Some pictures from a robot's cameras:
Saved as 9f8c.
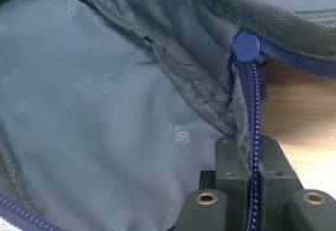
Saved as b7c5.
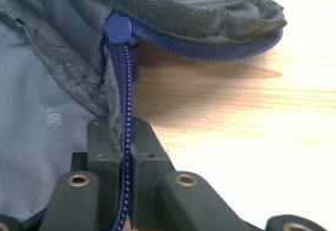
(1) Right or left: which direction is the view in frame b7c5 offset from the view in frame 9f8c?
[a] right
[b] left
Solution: a
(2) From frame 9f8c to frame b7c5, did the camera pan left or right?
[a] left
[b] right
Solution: b
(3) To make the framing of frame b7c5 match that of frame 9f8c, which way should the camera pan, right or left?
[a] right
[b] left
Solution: b
